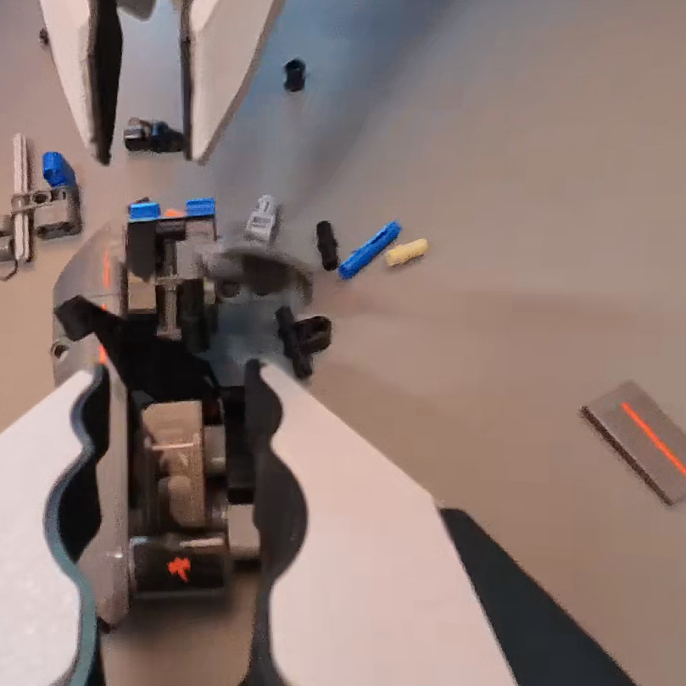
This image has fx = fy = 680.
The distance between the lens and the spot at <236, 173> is 25 cm.
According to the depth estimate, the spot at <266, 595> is 8 cm from the camera.
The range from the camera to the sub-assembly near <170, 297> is 17 cm.
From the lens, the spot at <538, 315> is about 22 cm away.
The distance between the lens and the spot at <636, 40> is 29 cm.
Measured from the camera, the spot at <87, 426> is 11 cm away.
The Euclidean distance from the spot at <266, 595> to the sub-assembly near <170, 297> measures 10 cm.
